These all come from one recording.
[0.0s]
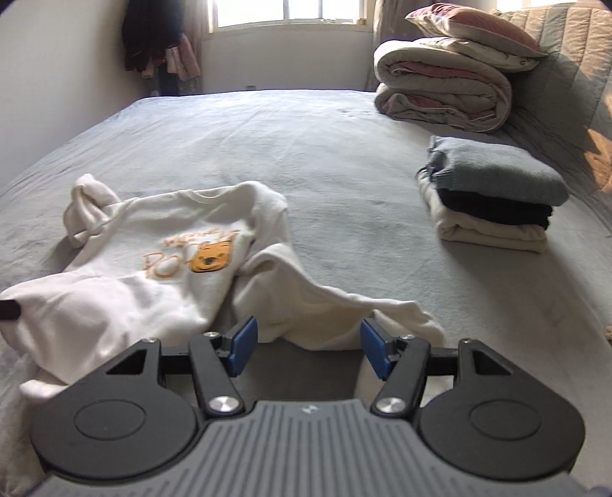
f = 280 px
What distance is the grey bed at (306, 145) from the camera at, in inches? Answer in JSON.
{"answer_in": 23.8}

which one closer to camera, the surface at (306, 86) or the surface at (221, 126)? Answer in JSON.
{"answer": "surface at (221, 126)"}

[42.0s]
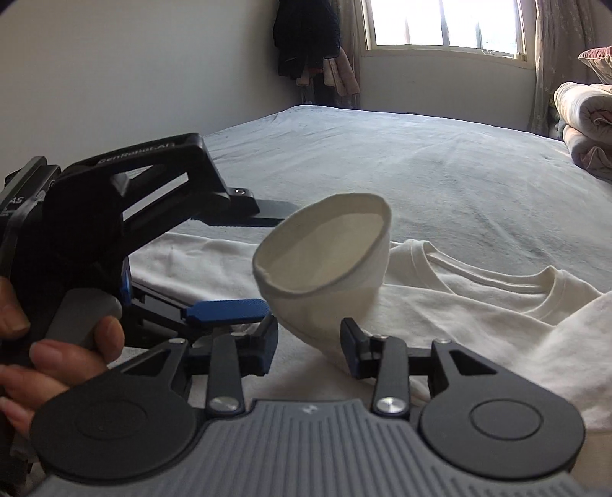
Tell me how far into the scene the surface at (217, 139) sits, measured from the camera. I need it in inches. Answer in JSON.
{"answer_in": 41.0}

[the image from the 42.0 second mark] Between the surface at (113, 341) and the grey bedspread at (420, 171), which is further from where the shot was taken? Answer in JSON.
{"answer": "grey bedspread at (420, 171)"}

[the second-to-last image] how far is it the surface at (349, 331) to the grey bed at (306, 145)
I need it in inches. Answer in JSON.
{"answer_in": 19.5}

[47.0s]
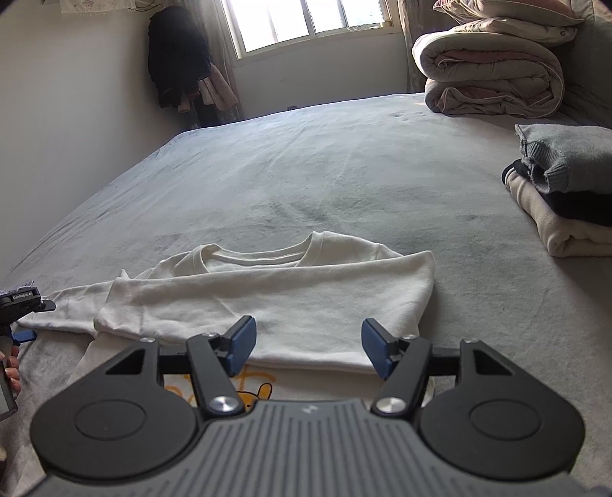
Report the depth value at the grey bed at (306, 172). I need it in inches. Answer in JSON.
{"answer_in": 20.5}

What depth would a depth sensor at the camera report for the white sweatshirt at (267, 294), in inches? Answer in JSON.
{"answer_in": 10.5}

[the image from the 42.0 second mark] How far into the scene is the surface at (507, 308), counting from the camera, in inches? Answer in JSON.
{"answer_in": 7.7}

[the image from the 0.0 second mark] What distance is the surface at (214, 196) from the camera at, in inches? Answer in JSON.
{"answer_in": 15.0}

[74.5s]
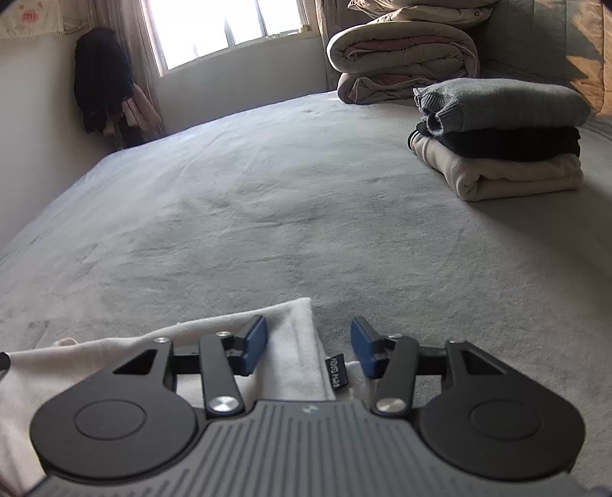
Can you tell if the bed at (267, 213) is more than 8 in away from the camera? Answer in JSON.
{"answer": true}

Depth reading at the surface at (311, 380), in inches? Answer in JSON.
{"answer_in": 4.8}

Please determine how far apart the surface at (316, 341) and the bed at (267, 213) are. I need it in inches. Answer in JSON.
{"answer_in": 7.8}

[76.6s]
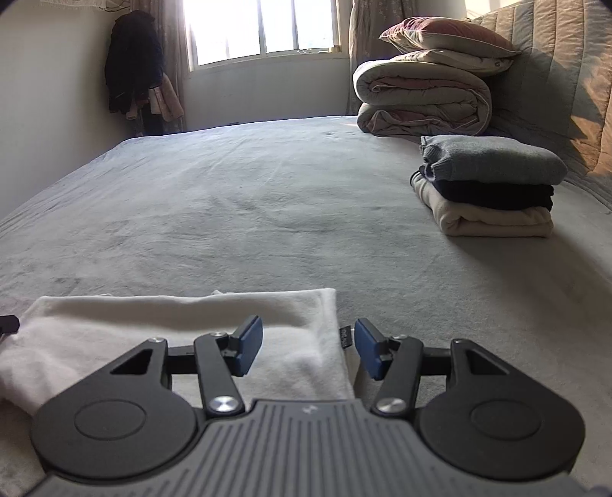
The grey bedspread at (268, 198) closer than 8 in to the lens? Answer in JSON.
{"answer": false}

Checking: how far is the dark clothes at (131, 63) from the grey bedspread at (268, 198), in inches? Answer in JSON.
{"answer_in": 91.6}

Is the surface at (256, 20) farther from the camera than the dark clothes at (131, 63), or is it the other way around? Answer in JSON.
{"answer": "surface at (256, 20)"}

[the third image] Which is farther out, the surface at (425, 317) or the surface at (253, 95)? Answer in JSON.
{"answer": "surface at (253, 95)"}

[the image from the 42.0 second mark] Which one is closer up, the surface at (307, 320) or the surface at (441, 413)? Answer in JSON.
{"answer": "surface at (441, 413)"}

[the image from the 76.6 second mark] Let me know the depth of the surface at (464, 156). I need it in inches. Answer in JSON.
{"answer_in": 10.9}

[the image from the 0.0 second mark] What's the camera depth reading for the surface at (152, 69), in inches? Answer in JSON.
{"answer_in": 71.1}

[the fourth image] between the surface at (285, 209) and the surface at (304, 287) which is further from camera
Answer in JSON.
{"answer": "surface at (285, 209)"}

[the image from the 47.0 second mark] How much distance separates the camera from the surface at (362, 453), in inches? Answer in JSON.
{"answer_in": 1.7}

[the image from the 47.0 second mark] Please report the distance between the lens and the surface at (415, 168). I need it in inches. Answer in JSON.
{"answer_in": 17.0}

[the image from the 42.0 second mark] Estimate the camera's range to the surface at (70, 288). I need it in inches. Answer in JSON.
{"answer_in": 4.4}

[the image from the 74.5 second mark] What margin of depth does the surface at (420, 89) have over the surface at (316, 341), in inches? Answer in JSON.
{"answer_in": 6.5}

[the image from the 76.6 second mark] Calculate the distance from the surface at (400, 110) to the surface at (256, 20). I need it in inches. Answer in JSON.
{"answer_in": 81.2}

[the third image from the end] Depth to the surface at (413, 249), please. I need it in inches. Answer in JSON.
{"answer_in": 10.9}

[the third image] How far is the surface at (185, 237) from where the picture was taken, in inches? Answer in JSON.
{"answer_in": 16.5}

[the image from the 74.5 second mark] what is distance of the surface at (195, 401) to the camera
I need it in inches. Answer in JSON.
{"answer_in": 4.9}

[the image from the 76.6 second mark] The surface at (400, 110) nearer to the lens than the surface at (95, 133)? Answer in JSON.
{"answer": true}

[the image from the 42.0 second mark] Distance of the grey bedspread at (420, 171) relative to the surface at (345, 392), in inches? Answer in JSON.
{"answer_in": 17.6}

